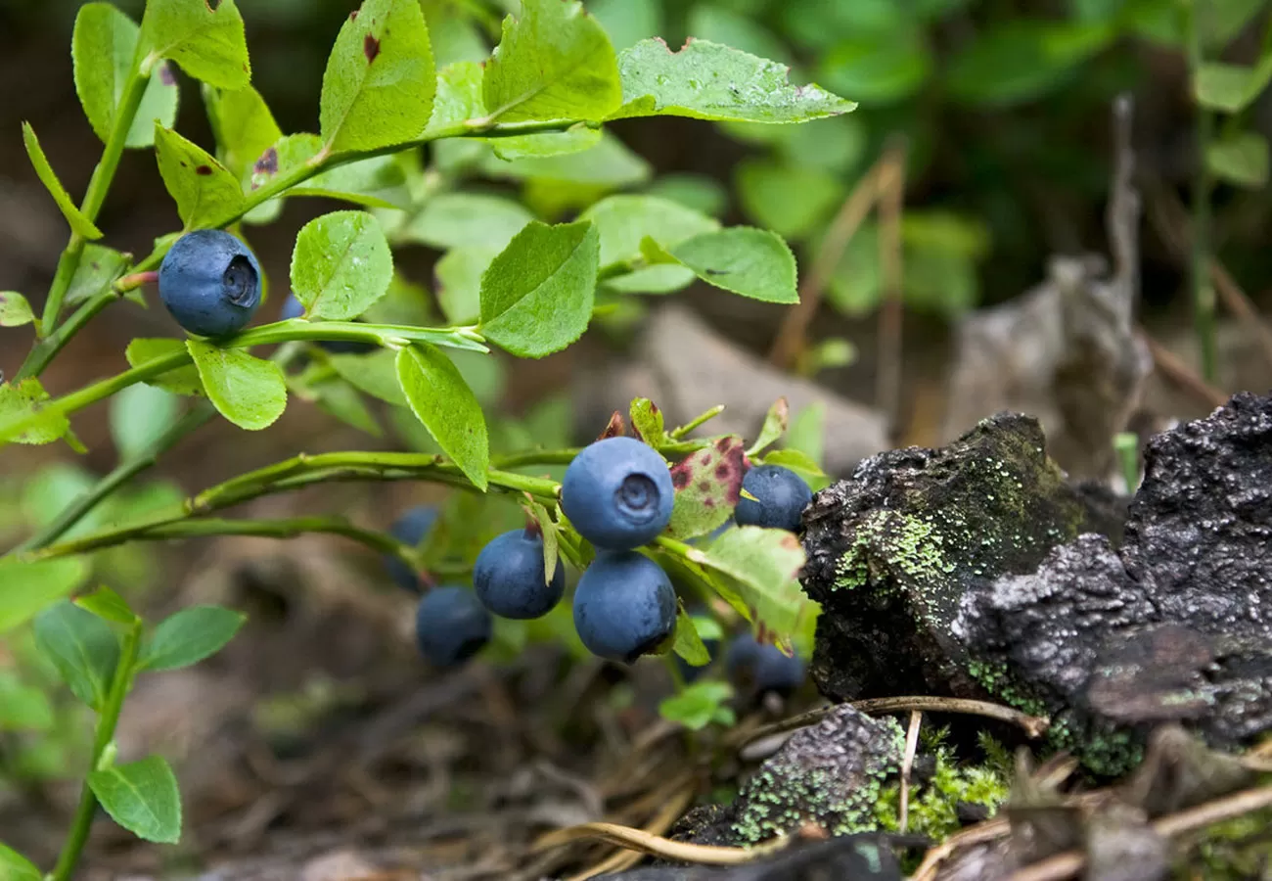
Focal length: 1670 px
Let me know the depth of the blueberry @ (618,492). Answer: Depth: 11.3 cm.
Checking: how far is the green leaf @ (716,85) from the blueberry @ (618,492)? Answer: Looks like 3.1 cm.
